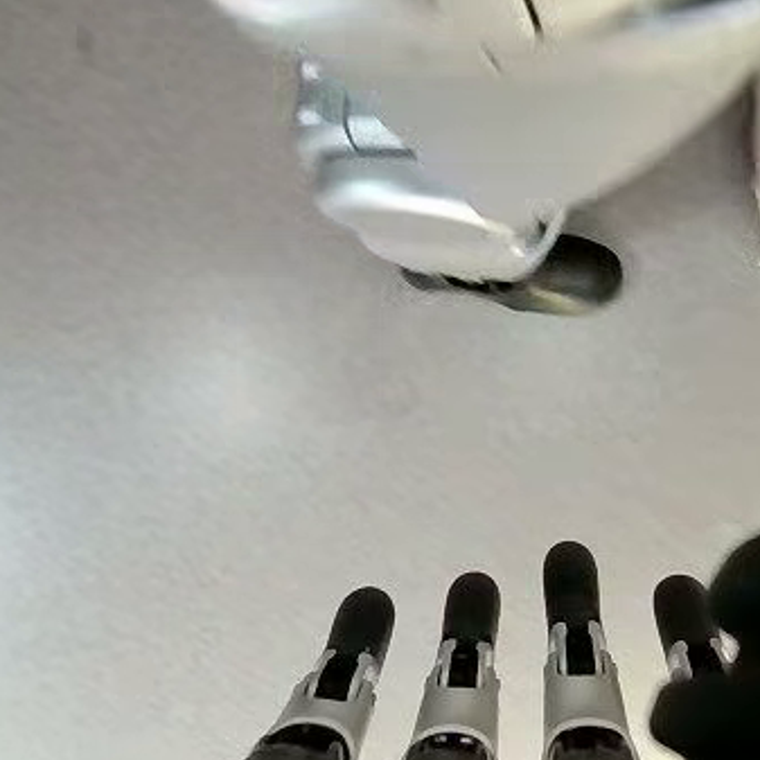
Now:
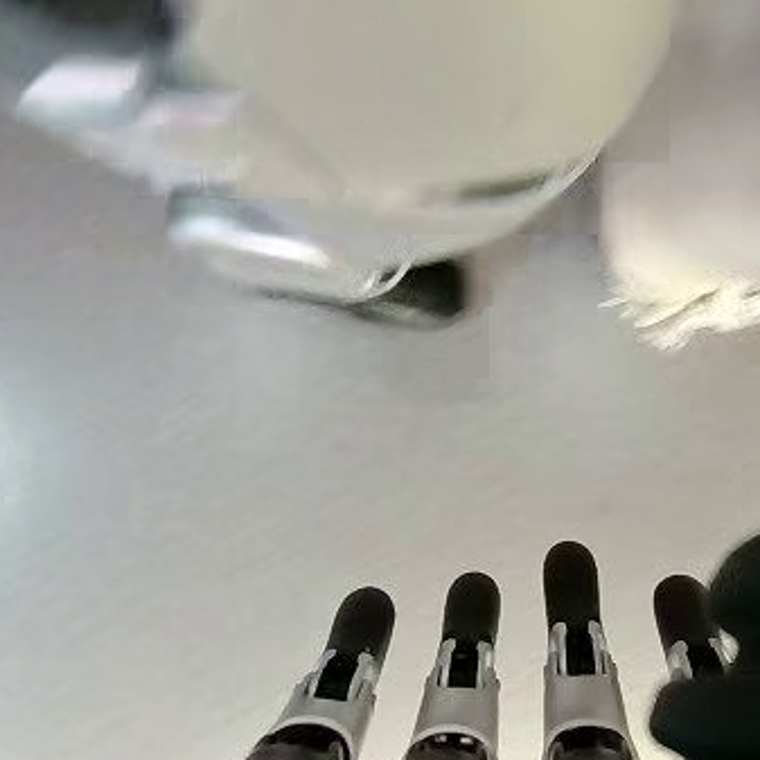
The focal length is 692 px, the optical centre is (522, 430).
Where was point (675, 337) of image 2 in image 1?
out of view
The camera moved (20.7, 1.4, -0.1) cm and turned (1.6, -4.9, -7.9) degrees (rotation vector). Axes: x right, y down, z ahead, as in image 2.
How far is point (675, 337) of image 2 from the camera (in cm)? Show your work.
In image 1: out of view, so can't triangulate
Depth ≈ 61.3 cm
